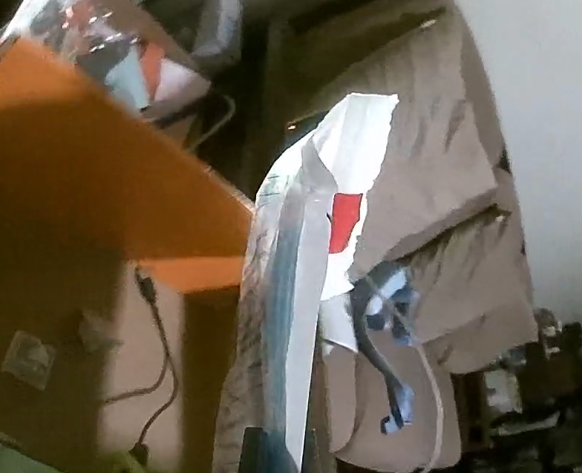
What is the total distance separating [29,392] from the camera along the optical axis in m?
0.204

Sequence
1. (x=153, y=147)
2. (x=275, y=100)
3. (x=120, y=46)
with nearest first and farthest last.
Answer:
(x=153, y=147), (x=120, y=46), (x=275, y=100)

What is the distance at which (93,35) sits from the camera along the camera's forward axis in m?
0.483

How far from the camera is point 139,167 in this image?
0.766 ft

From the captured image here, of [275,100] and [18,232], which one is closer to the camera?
[18,232]

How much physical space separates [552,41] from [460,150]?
0.451 meters

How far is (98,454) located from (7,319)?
0.314 ft

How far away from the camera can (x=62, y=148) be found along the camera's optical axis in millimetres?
209

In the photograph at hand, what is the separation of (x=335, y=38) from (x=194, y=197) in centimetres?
65.0

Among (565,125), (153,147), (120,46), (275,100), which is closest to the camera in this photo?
(153,147)

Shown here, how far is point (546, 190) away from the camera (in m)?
1.440

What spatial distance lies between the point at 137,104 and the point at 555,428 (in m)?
3.039

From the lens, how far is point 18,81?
0.552ft

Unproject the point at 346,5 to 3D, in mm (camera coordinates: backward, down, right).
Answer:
(-839, -474, 112)

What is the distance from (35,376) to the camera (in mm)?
212

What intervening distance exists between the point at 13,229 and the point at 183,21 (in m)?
0.758

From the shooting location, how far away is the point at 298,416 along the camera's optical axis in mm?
104

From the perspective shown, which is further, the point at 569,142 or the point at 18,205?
the point at 569,142

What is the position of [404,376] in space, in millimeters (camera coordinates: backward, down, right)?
(-1055, 334, 282)

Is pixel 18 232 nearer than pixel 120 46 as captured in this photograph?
Yes

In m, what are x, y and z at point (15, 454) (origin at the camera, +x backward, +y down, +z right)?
(-0.123, 0.070, -0.096)

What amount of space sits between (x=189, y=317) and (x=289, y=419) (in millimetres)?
249

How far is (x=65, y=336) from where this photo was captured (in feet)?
0.783
